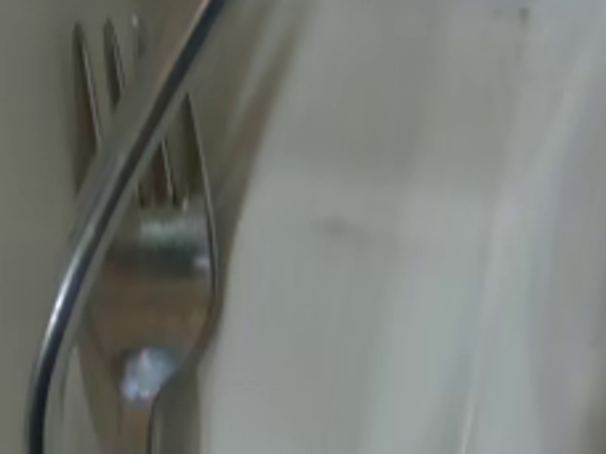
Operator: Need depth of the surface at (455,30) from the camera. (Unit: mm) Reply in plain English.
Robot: Roughly 161 millimeters from the viewpoint.
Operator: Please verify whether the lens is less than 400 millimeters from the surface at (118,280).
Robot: yep
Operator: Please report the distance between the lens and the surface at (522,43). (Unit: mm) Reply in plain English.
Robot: 160 millimeters from the camera.
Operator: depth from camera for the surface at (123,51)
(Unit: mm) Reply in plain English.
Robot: I'd estimate 160 millimeters.
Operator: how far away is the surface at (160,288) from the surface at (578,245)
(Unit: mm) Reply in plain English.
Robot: That's roughly 71 millimeters.
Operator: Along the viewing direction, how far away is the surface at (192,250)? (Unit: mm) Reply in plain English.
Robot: Maybe 162 millimeters.
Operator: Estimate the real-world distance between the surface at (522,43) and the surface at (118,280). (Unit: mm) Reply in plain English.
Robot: I get 81 millimeters.
